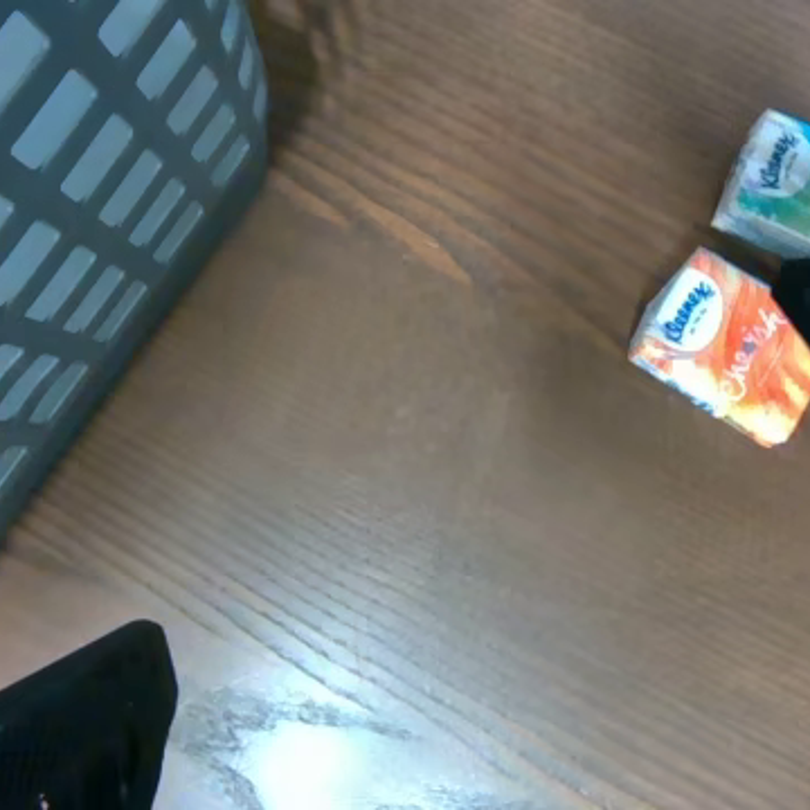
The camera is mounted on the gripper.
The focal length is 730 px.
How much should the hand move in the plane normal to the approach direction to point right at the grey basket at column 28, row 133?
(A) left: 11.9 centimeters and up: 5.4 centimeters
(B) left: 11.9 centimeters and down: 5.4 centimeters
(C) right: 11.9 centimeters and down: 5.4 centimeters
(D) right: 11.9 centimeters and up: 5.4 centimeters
(A) left: 11.9 centimeters and up: 5.4 centimeters
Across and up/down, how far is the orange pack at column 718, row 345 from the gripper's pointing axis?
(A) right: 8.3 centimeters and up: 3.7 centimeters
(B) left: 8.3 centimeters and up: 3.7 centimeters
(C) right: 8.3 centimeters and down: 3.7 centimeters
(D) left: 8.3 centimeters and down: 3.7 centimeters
(C) right: 8.3 centimeters and down: 3.7 centimeters
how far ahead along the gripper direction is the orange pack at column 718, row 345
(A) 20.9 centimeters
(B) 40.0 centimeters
(A) 20.9 centimeters
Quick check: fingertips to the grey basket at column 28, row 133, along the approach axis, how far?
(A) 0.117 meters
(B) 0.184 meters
(A) 0.117 meters
